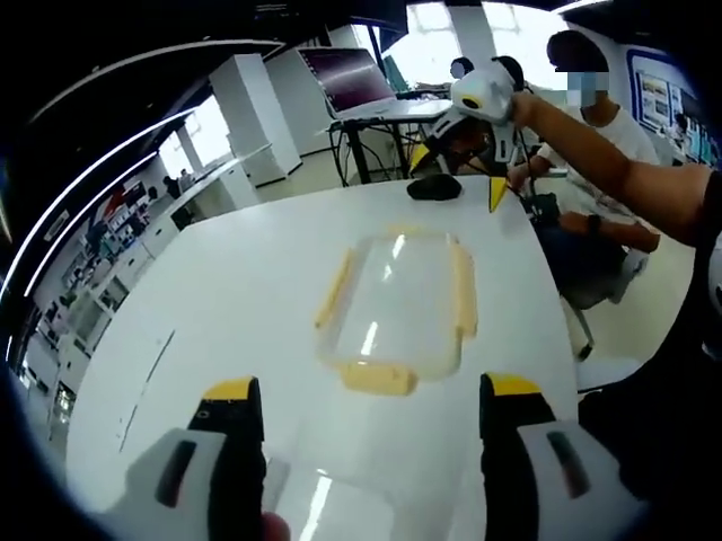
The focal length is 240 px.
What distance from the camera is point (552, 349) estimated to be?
0.161m

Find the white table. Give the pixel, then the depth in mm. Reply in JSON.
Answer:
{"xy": [226, 304], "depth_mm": 337}

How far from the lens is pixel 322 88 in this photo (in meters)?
0.450

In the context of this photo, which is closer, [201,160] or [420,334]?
[420,334]

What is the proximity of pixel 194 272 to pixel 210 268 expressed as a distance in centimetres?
7.2

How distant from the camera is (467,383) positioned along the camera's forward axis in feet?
0.560

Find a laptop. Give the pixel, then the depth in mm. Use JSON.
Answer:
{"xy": [350, 80], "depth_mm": 511}

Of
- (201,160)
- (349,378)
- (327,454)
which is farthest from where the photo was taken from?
(201,160)

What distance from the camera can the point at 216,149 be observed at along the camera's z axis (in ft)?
12.462

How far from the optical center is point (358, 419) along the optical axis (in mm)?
172

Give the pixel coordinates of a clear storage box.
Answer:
(395, 295)

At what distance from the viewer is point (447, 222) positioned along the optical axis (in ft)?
1.116

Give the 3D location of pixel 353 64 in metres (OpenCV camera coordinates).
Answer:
(-0.040, -0.615, 0.519)

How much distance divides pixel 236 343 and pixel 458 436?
0.277m

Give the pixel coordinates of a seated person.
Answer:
(627, 138)

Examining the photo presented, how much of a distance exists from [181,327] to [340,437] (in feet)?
1.174

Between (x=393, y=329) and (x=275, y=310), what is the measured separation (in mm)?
161

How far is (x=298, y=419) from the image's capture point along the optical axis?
0.594 feet

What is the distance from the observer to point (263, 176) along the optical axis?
3.612m

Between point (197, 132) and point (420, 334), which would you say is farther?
point (197, 132)

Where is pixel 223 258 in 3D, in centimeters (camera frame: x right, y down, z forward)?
(-31.7, -2.3, 46.0)
